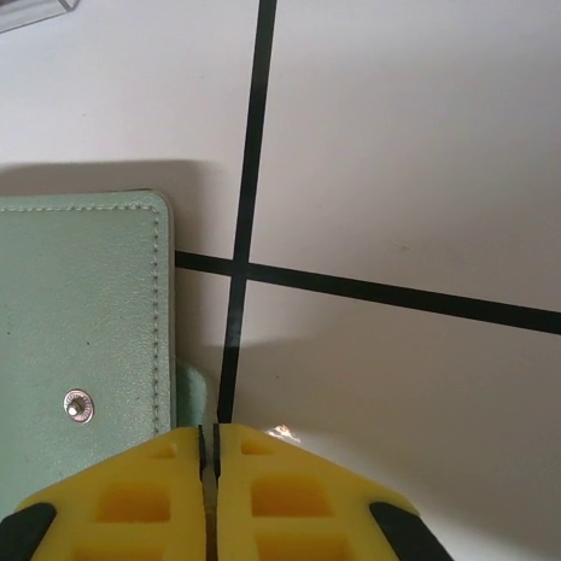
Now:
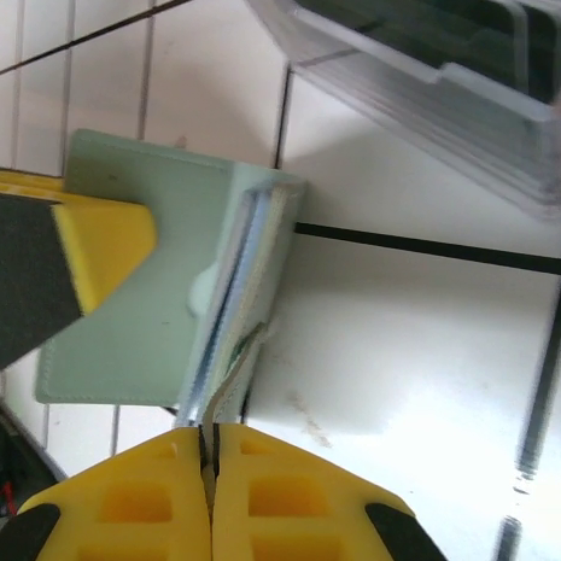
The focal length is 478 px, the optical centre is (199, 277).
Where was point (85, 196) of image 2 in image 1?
out of view
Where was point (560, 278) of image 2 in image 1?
[230, 279]
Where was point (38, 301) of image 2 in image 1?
out of view
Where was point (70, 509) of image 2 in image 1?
on the gripper
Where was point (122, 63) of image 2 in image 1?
out of view
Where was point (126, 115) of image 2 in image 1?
out of view
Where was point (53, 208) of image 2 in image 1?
out of view
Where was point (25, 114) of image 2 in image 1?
out of view
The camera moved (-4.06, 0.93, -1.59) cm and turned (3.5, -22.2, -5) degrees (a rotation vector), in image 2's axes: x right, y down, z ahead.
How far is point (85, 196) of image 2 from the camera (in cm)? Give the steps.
Match in image 1: out of view, so can't triangulate
Depth ≈ 16.0 cm
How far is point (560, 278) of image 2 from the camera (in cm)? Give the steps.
Match in image 1: (230, 279)
Lens distortion: small
Corrected for the turn = (230, 279) rotated by (-3.5, 22.2, 5) degrees = (430, 322)
Parallax in x = 430 - 560 = -130 px
Pixels from centre = 430 - 199 = 231 px
Depth = (focal length × move right - pixels from centre × move ahead) / parallax = (478 × (-4.06) - 231 × (-1.59)) / (-130) = (-1940.68 - (-367.29)) / (-130) = -1573.39 / (-130) = 12.1 cm
